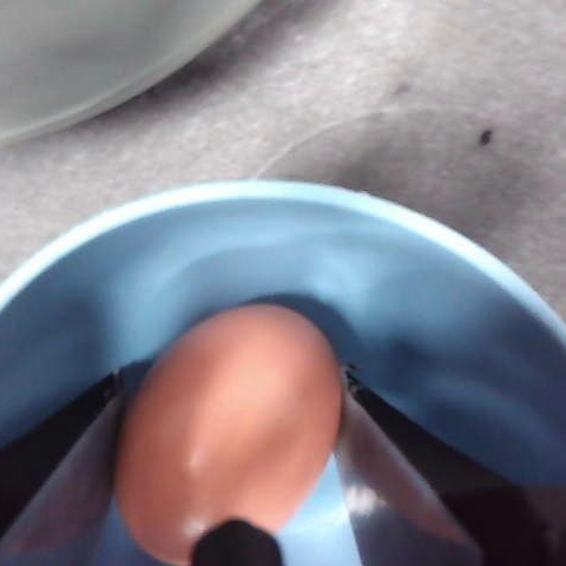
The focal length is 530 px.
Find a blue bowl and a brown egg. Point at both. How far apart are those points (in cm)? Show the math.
Blue bowl: pixel (448, 335), depth ≈ 10.6 cm
Brown egg: pixel (231, 425), depth ≈ 10.1 cm
Offset in the image plane ≈ 4.6 cm
Depth offset = 10.6 - 10.1 = 0.5 cm
Total distance = √(offset in the image plane² + depth offset²) = √(4.6² + 0.5²) = 4.6 cm
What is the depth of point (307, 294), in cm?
12.7
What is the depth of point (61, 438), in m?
0.09
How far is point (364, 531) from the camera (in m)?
0.10
